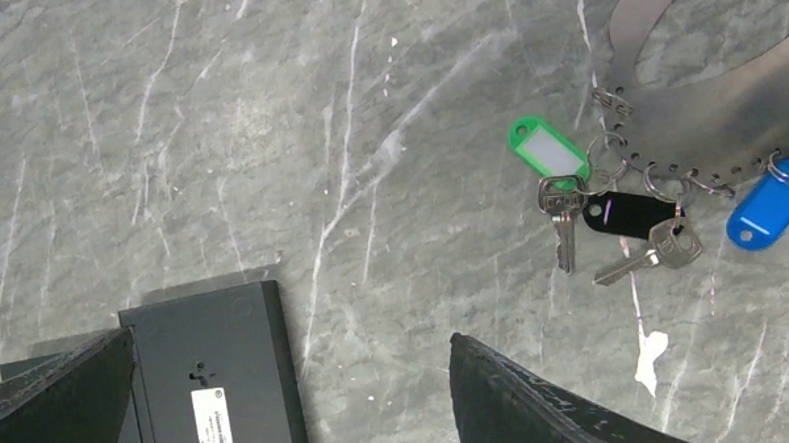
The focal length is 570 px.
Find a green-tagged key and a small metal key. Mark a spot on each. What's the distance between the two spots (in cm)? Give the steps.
Green-tagged key: pixel (541, 146), depth ≈ 30.9 cm
Small metal key: pixel (559, 200), depth ≈ 30.7 cm
Offset in the image plane ≈ 3.1 cm
Depth offset = 30.9 - 30.7 = 0.2 cm
Distance = √(offset in the image plane² + depth offset²) = √(3.1² + 0.2²) = 3.1 cm
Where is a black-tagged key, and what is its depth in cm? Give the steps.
Position in the image: (622, 213)
Edges: (585, 207), (662, 220)
Apparent size = √((662 - 585)² + (220 - 207)²) = 78 px
True size ≈ 3.8 cm
Depth = focal length × true size / apparent size = 570 × 3.8 / 78 = 27.8 cm
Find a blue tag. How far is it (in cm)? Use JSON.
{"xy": [776, 200], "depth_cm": 27.6}
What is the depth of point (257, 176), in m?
0.36
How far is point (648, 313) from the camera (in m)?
0.30
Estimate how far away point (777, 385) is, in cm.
28.0
